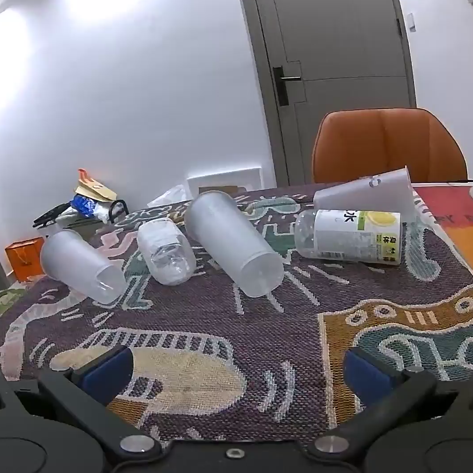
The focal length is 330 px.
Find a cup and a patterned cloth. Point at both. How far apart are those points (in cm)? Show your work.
Cup: at (215, 221), depth ≈ 41.3 cm
Patterned cloth: at (227, 365), depth ≈ 28.2 cm
Offset across the image ≈ 14.6 cm
Depth offset = 41.3 - 28.2 = 13.1 cm
Total distance = sqrt(offset across the image^2 + depth offset^2) = sqrt(14.6^2 + 13.1^2) = 19.6 cm
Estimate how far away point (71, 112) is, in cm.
181.2
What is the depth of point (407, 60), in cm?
137.4
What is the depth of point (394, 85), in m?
1.467
